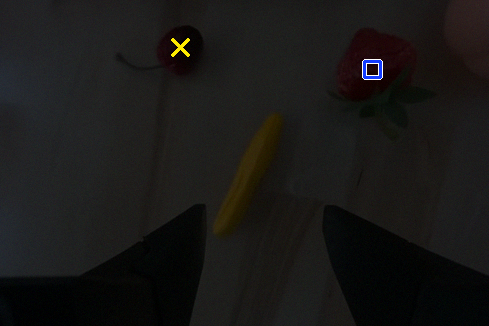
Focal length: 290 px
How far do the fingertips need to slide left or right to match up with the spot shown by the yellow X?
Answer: left 3.8 centimetres
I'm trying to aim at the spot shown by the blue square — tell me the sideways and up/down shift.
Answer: right 4.4 centimetres, up 5.2 centimetres
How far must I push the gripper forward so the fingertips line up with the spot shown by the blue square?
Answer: 2.9 centimetres
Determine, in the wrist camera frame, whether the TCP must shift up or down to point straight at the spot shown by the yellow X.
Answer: up
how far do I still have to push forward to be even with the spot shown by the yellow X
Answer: 5.1 centimetres
